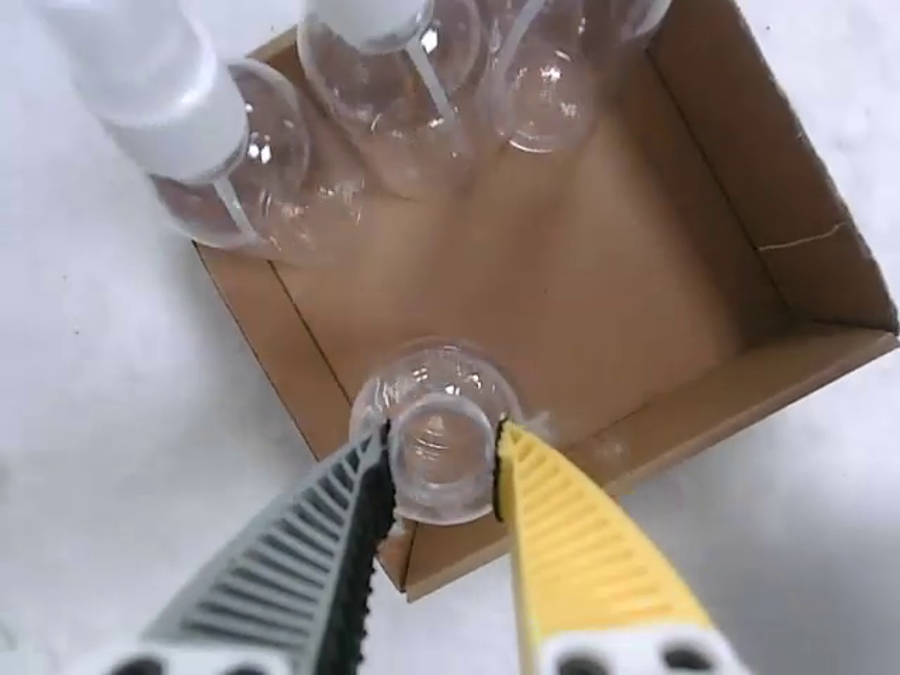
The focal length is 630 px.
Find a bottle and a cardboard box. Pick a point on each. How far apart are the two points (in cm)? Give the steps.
Bottle: at (217, 132), depth ~ 12.0 cm
Cardboard box: at (670, 280), depth ~ 22.6 cm
Offset in the image plane ~ 12.3 cm
Depth offset = 22.6 - 12.0 = 10.6 cm
Total distance = sqrt(offset in the image plane**2 + depth offset**2) = sqrt(12.3**2 + 10.6**2) = 16.2 cm
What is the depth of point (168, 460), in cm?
23.0
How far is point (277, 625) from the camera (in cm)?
8.0
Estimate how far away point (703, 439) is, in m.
0.18
